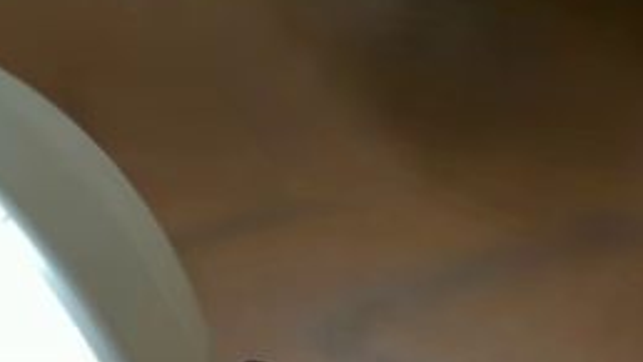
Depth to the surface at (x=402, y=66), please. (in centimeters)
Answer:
29.0 cm.
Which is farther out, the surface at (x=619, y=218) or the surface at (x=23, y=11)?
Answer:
The surface at (x=23, y=11).
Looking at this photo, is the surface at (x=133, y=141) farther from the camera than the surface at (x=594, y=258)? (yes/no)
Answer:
Yes.
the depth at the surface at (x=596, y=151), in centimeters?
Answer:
27.0 cm.
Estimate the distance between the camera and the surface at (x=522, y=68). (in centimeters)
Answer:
27.8 cm.
